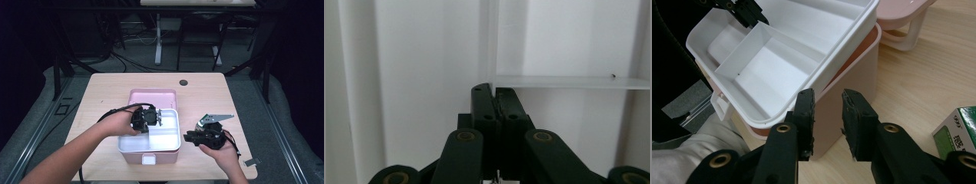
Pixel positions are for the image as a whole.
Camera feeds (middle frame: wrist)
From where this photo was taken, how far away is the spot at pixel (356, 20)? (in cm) 16.6 centimeters
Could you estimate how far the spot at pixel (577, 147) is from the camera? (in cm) 18.8 centimeters
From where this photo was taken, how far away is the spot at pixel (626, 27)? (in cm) 17.0 centimeters
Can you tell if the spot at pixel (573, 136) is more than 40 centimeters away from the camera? no
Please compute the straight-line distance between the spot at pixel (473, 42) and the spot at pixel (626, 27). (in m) 0.113 meters
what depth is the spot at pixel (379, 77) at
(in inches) 6.9 inches
